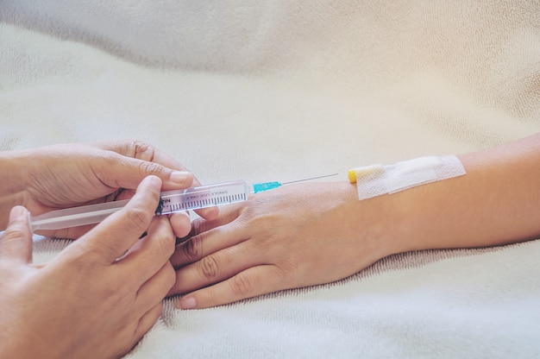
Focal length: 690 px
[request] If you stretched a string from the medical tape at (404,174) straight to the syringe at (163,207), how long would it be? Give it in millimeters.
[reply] Roughly 129 mm
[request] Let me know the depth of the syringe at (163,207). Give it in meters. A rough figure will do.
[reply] Roughly 0.36 m
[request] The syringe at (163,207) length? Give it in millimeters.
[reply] Roughly 165 mm
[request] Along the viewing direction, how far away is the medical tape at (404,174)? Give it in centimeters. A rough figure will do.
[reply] Roughly 37 cm
